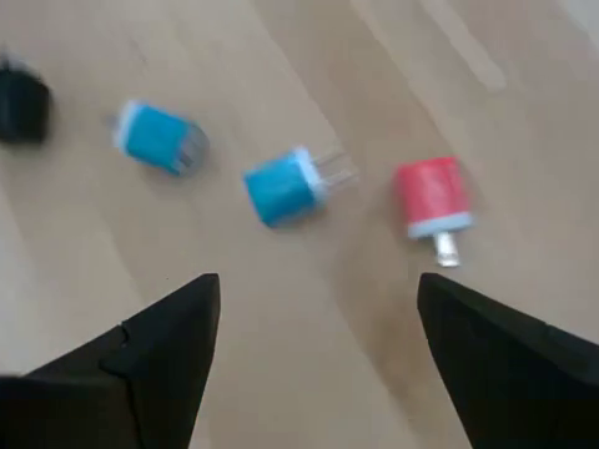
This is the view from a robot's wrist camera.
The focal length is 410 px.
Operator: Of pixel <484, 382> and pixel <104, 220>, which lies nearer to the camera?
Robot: pixel <484, 382>
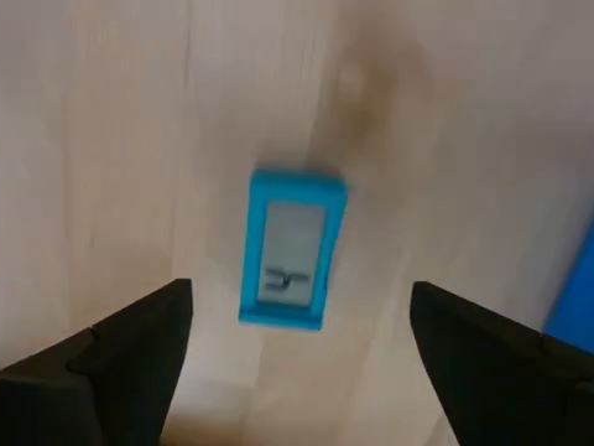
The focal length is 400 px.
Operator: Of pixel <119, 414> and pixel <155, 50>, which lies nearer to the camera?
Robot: pixel <119, 414>
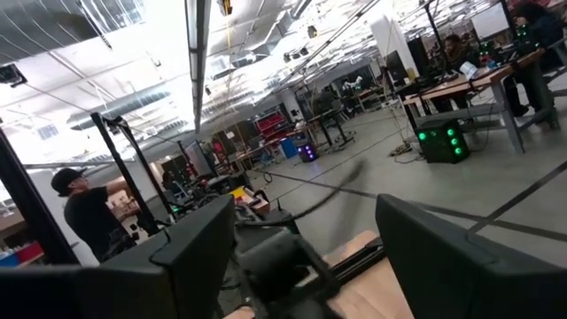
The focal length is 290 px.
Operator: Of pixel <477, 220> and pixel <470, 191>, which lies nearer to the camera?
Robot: pixel <477, 220>
